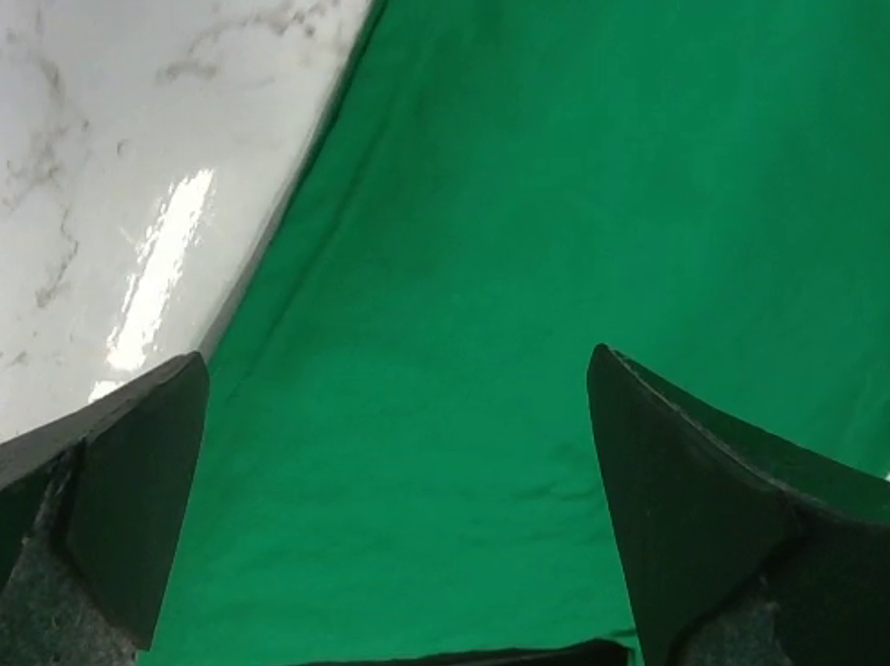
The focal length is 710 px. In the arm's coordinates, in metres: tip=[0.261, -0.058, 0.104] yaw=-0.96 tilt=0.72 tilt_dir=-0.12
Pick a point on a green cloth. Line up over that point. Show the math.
Green cloth: at (650, 118)
Where the gripper would land: (251, 251)
Error right in the picture ≈ 0.172 m
Error up in the picture ≈ 0.029 m
Picture right, in the arm's axes = (cos(yaw), sin(yaw)) = (cos(-0.96), sin(-0.96)) = (0.574, -0.819)
Picture up, in the arm's axes = (-sin(yaw), cos(yaw)) = (0.819, 0.574)
Move = error right × picture right + error up × picture up = 0.172 × (0.574, -0.819) + 0.029 × (0.819, 0.574) = (0.122, -0.124) m
New position = tip + move = (0.261, -0.058) + (0.122, -0.124) = (0.383, -0.182) m
Length of the move = √(0.122² + (-0.124)²) = 0.174 m
Lined up already (within 0.02 m)? 0.174 ≥ 0.02, so no
